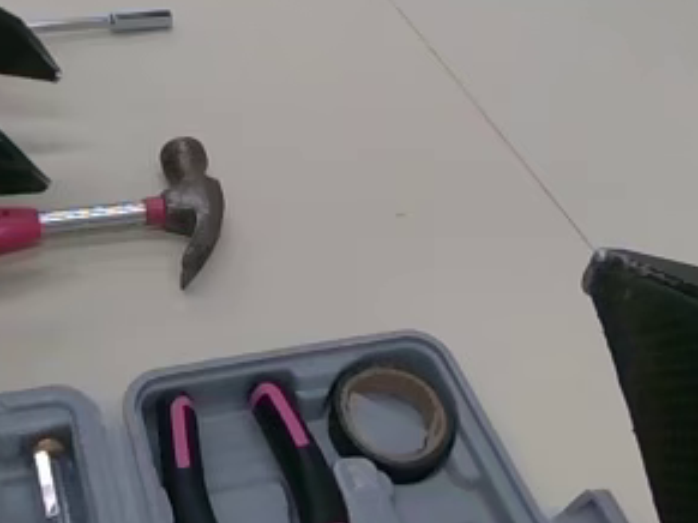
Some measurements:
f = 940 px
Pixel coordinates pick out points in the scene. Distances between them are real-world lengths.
> Next, the distance between the spot at pixel (x=39, y=104) and the spot at pixel (x=365, y=248).
16.9 centimetres
> What's the z-distance of the spot at pixel (x=39, y=104) from the camera?
42.6 centimetres
> Check whether the distance from the camera to the spot at pixel (x=5, y=193) exceeds 50 centimetres. True or false?
false
> Camera distance of the spot at pixel (x=656, y=236)?
44.3 centimetres
> Find which of the spot at pixel (x=689, y=433) and the spot at pixel (x=161, y=305) lies farther from the camera.
the spot at pixel (x=161, y=305)
> Find the distance between the spot at pixel (x=303, y=286) and the camera.
37.6 centimetres
> Is the spot at pixel (x=365, y=248) out past 69 centimetres from the camera? True or false?
false
> Estimate, in the real 3D scene, the distance from the spot at pixel (x=689, y=433) to the spot at pixel (x=656, y=236).
37.1 centimetres
